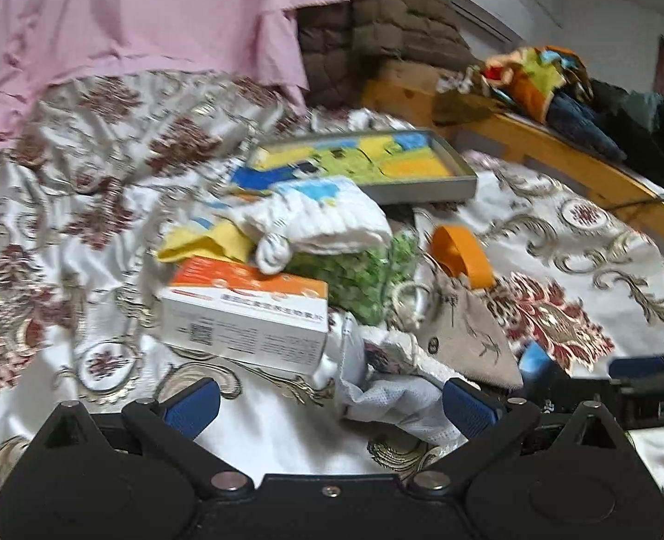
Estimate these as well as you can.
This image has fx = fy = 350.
From the look of it, the spot at pixel (325, 437) is 21.4 cm from the camera.
In this image, the depth of the spot at pixel (228, 192) is roughly 46.2 cm.
Looking through the camera, the spot at pixel (175, 304) is about 23.4 cm away.
The range from the camera to the spot at pixel (381, 352) is 19.0 cm.
Relative to the camera, the spot at pixel (457, 159) sits at a depth of 52.3 cm.
